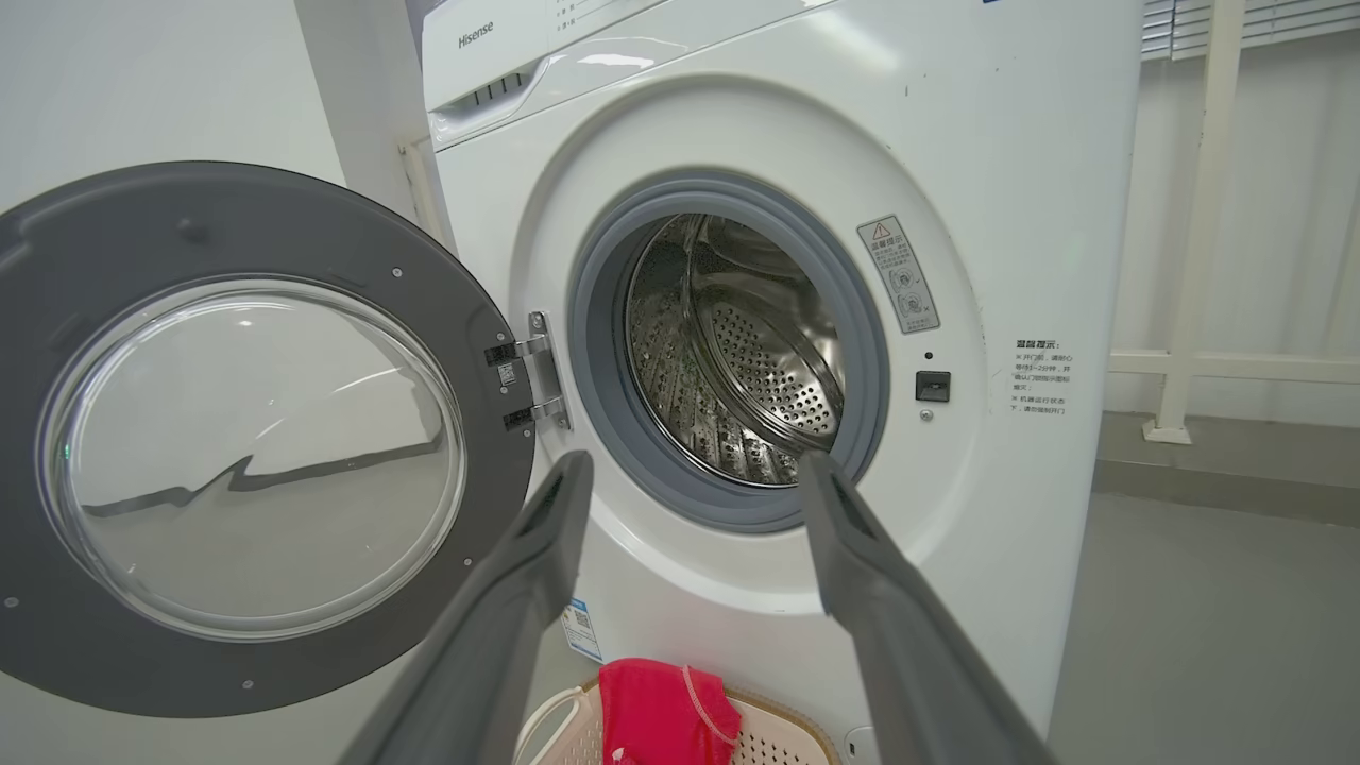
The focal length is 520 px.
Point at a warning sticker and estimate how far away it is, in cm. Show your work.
Position in the image: (880, 232)
Edge pixels: (876, 220), (924, 330)
Apparent size = sqrt((924 - 876)^2 + (330 - 220)^2) = 120 px
True size ≈ 8.0 cm
Depth = focal length * true size / apparent size = 520 * 8.0 / 120 = 34.7 cm
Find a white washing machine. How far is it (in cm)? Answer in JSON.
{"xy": [786, 192], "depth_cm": 37.1}
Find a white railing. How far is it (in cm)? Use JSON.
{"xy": [1183, 362], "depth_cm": 94.8}
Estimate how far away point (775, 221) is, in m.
0.379
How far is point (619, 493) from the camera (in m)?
0.599
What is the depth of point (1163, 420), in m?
0.996
